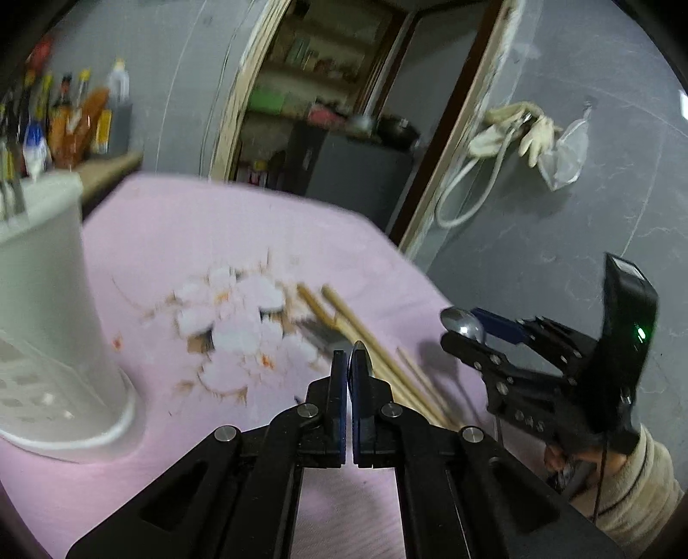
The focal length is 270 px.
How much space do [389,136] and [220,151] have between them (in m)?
0.860

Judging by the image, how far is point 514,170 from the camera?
0.680 metres

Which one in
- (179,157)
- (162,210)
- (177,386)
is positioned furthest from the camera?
(179,157)

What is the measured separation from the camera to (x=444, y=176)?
81.8 centimetres

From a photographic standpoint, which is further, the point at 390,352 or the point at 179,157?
the point at 179,157

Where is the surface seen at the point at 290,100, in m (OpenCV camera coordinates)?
(-0.393, -1.365, 1.511)

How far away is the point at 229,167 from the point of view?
623 millimetres

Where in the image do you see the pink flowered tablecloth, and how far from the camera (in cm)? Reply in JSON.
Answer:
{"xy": [207, 241], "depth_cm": 26.3}

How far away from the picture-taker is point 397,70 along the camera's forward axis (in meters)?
1.323

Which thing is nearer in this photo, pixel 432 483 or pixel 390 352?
pixel 432 483

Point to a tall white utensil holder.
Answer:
(47, 323)

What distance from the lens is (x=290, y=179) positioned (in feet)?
4.189

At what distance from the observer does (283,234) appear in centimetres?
33.5

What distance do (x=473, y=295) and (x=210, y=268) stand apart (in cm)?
83.9

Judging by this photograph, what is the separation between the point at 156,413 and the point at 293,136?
149.2 cm

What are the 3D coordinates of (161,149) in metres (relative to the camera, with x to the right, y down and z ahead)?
(-0.471, -0.360, 0.483)

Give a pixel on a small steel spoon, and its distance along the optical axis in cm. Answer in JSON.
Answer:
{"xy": [464, 324], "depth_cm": 20.0}

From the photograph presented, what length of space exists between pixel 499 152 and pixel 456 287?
50.9 cm

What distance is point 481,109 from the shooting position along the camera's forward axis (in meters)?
0.671

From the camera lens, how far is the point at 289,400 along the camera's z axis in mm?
159
